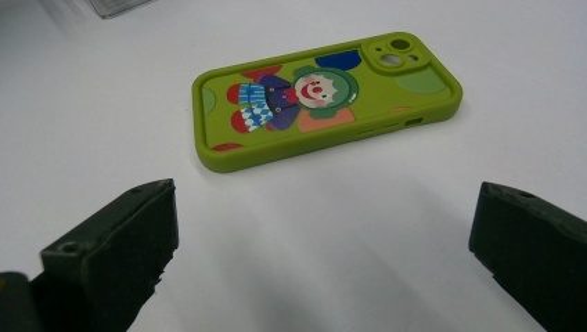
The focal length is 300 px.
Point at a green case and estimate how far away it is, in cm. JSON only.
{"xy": [288, 105], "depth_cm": 17.1}
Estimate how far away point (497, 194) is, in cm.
7.9
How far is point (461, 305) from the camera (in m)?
0.114
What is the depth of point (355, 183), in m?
0.151
